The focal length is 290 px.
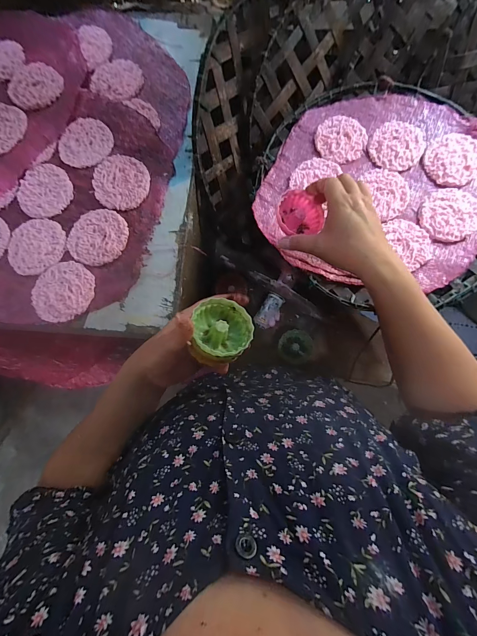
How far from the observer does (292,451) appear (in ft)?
0.82

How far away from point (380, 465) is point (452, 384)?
4.87 inches

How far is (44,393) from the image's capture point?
4.406 feet

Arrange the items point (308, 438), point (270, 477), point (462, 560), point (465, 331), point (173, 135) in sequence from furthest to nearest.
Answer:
point (465, 331)
point (173, 135)
point (308, 438)
point (270, 477)
point (462, 560)

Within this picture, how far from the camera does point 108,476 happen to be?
0.32 meters

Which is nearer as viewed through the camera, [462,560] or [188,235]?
[462,560]

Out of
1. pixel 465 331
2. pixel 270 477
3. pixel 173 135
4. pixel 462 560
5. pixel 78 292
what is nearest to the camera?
pixel 462 560

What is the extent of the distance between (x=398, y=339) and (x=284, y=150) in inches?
12.68

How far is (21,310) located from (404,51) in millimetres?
674

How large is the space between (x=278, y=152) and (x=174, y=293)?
0.874ft

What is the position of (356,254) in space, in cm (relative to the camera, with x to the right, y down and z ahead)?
(12.1, -6.5, 29.7)

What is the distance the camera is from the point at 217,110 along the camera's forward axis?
0.39 metres

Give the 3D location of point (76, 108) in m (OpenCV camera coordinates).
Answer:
(-0.239, -0.309, 0.428)

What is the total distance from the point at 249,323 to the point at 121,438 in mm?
198

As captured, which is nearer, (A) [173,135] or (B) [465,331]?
(A) [173,135]

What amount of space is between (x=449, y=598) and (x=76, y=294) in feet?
1.38

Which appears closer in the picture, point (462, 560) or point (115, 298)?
point (462, 560)

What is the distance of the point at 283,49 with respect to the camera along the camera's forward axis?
0.40m

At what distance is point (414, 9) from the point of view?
1.373 ft

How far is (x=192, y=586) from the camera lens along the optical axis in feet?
0.56

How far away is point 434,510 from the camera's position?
191 mm

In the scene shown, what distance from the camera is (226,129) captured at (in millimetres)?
416

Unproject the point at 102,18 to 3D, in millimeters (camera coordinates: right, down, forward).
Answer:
(-220, -485, 472)
